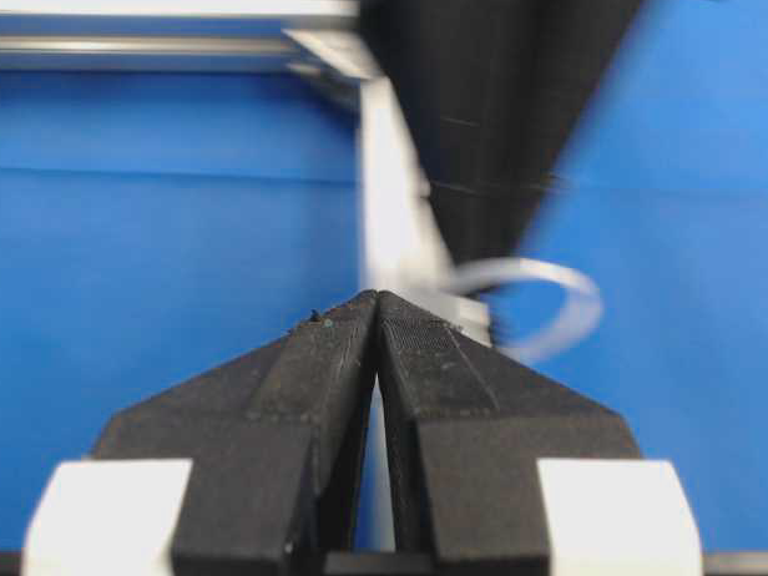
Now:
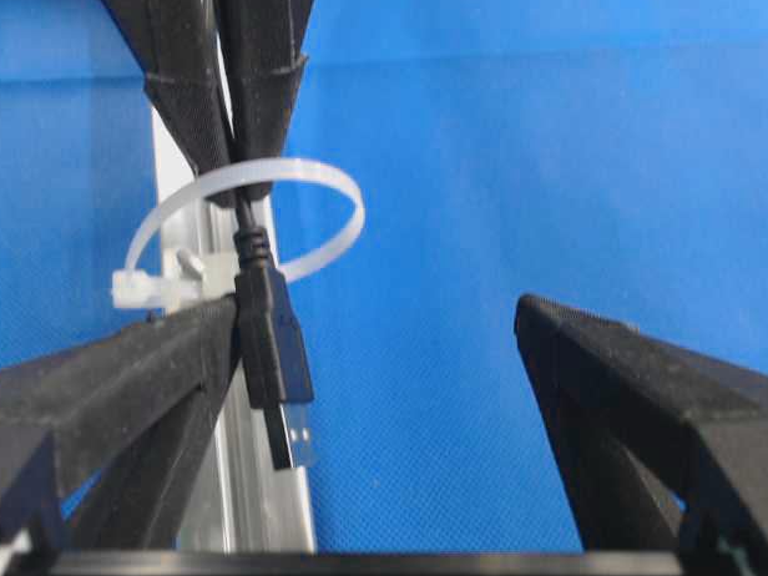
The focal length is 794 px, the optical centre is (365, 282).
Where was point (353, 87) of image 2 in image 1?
hidden
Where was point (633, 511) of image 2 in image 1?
on the gripper
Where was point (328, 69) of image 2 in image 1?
hidden
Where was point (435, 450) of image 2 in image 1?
hidden
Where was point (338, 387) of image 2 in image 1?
hidden
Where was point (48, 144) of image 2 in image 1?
[267, 227]
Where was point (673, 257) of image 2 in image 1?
out of view
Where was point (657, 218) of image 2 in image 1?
out of view
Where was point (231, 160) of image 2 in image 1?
[481, 249]
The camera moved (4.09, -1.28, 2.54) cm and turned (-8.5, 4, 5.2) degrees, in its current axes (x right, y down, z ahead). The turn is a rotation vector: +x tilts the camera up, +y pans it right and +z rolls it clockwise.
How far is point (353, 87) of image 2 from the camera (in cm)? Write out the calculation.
Same point in image 1: hidden, so can't triangulate
Depth by eye ~ 26.5 cm
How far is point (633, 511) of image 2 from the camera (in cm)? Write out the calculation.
Same point in image 1: it moves with the camera, so can't triangulate
Depth by eye ~ 11.3 cm
